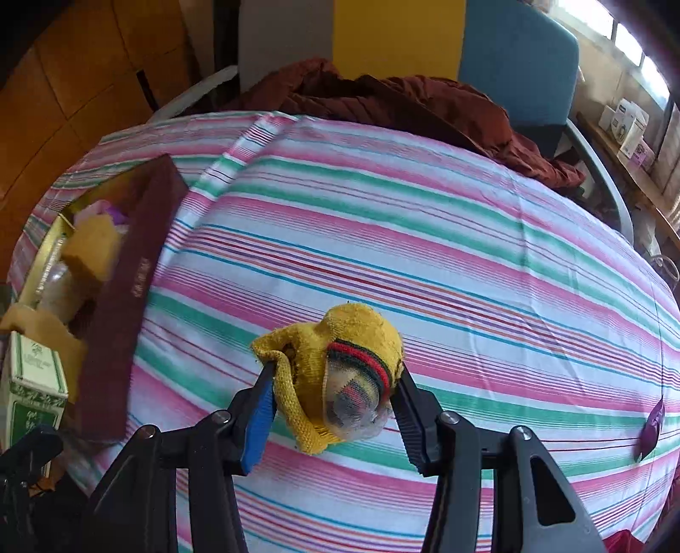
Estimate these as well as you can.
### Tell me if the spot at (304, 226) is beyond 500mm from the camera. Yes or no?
no

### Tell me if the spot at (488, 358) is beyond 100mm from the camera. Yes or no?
yes

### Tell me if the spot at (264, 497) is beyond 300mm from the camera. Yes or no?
no

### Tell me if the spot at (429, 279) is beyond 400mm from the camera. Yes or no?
no

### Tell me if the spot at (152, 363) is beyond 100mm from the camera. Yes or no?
yes

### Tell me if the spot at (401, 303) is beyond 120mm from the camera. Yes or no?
yes

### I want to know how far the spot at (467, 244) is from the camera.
Its depth is about 206mm.

